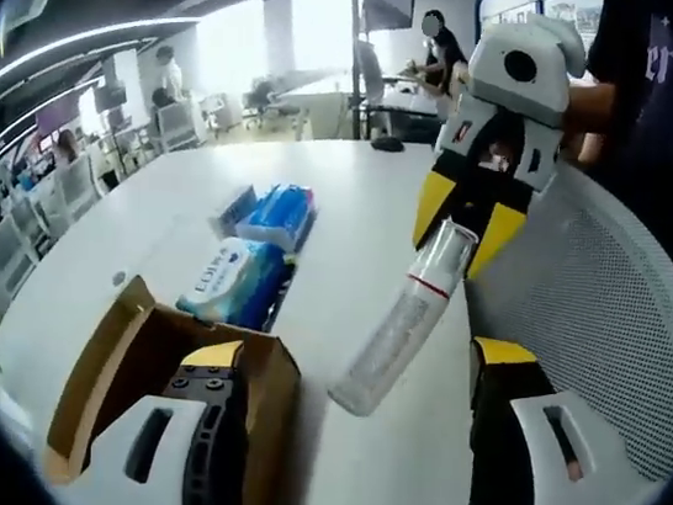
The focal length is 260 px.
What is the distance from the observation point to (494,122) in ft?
0.479

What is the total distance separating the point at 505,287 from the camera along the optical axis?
10.57 inches

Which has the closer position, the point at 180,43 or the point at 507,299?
the point at 507,299

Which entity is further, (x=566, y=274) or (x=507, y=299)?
(x=507, y=299)

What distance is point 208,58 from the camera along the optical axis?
12.512 ft

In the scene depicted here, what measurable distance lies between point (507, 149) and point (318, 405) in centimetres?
28.9

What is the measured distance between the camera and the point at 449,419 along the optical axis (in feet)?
0.673

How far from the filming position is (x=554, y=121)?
114mm

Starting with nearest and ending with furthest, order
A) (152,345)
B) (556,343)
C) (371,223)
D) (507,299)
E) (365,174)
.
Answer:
(556,343) < (152,345) < (507,299) < (371,223) < (365,174)

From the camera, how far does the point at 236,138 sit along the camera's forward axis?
146.34 inches

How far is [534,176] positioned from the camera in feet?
0.408

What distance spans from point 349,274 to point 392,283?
63 mm

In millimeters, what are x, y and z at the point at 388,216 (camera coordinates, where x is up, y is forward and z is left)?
(66, 468, -96)

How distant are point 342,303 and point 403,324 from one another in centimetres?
21.1

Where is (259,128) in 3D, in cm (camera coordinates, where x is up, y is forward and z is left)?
(211.3, 403.1, 137.1)

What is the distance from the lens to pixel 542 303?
0.204 metres

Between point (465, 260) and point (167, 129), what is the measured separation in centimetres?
317.6
